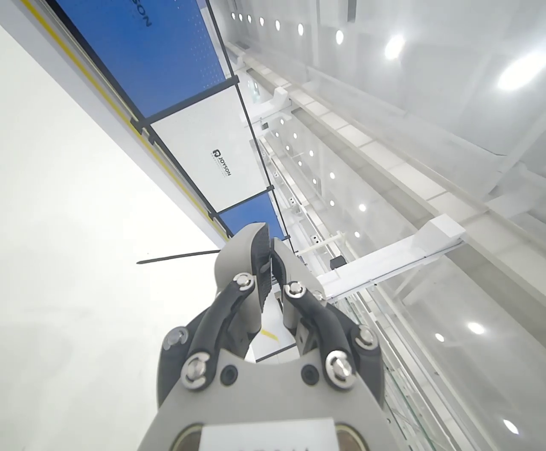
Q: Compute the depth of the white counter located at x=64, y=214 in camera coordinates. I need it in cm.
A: around 21.1 centimeters
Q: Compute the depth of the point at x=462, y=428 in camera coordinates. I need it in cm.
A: around 333.7 centimeters
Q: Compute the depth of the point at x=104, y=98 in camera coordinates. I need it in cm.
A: around 146.0 centimeters
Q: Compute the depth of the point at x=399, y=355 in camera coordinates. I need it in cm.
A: around 434.9 centimeters
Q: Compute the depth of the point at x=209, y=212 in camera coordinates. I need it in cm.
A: around 273.1 centimeters
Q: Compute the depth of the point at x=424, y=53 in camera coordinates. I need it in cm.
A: around 295.9 centimeters
